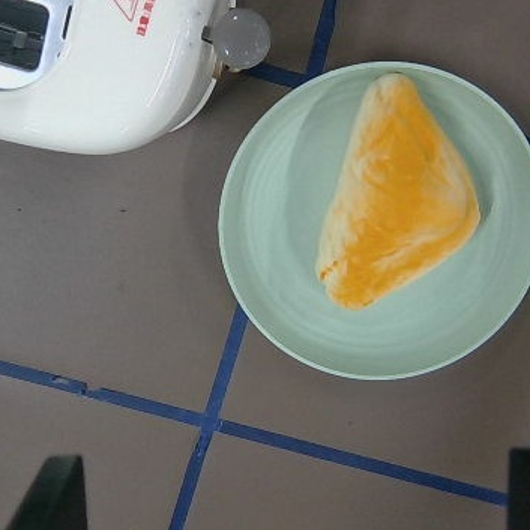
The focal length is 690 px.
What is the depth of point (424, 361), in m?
0.447
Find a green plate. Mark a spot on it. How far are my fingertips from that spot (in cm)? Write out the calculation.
Where the fingertips would meet: at (292, 471), depth ≈ 16.0 cm
Green plate: at (428, 323), depth ≈ 45.0 cm
Ahead = object depth − fingertip depth = 45.0 − 16.0 = 29.0 cm
Right of the fingertips ≈ 10.8 cm
Down from the fingertips ≈ 1.3 cm
Distance = √(ahead² + right² + down²) = √(29.0² + 10.8² + 1.3²) = 31.0 cm
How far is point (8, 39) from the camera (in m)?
0.319
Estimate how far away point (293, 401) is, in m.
0.473
